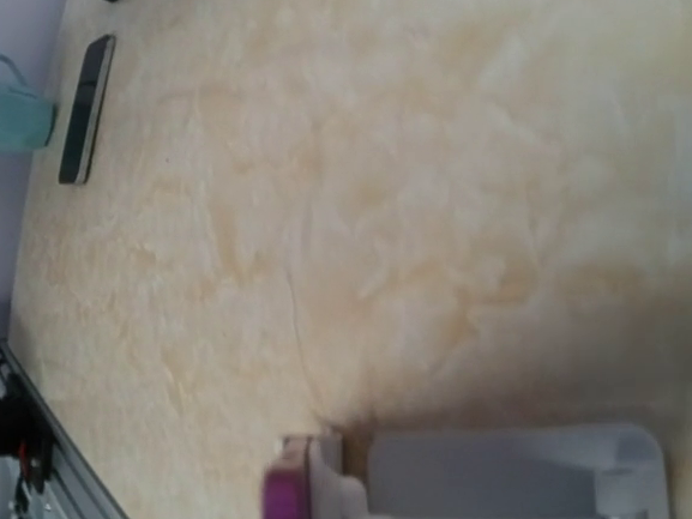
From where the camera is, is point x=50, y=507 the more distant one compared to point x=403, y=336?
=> yes
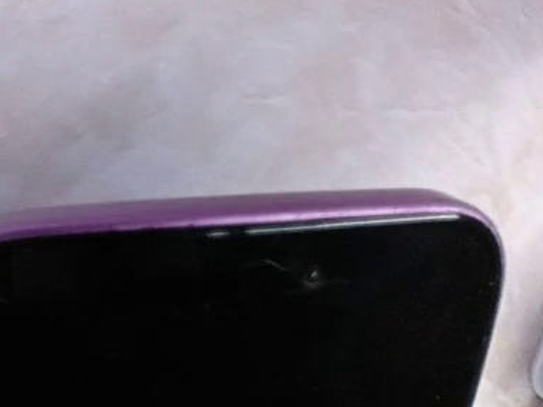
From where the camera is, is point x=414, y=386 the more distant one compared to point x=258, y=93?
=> no
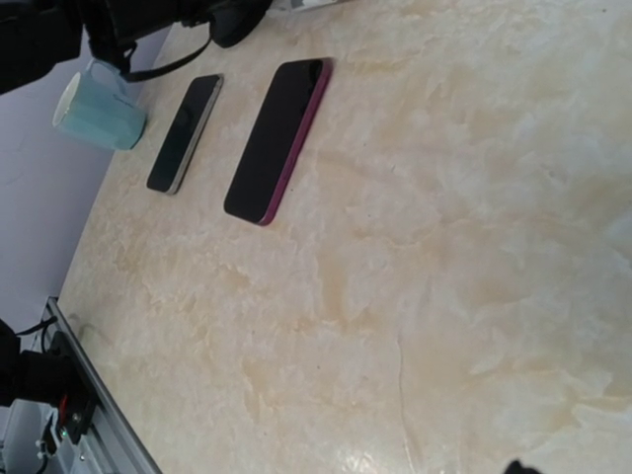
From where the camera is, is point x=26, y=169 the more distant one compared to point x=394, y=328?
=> yes
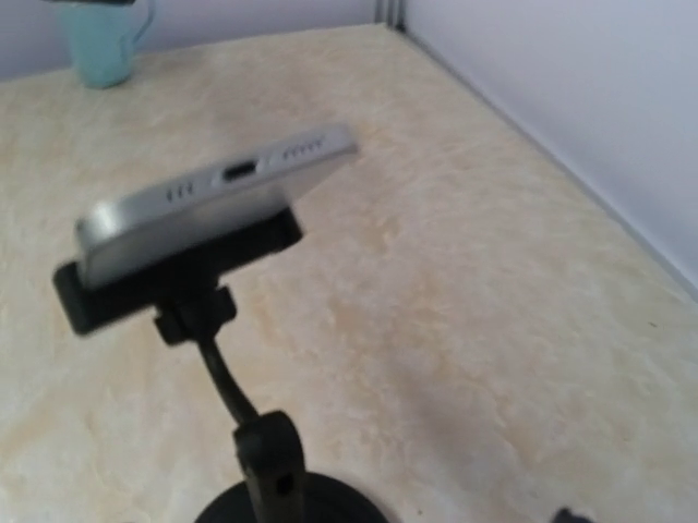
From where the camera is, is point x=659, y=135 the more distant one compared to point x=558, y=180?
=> no
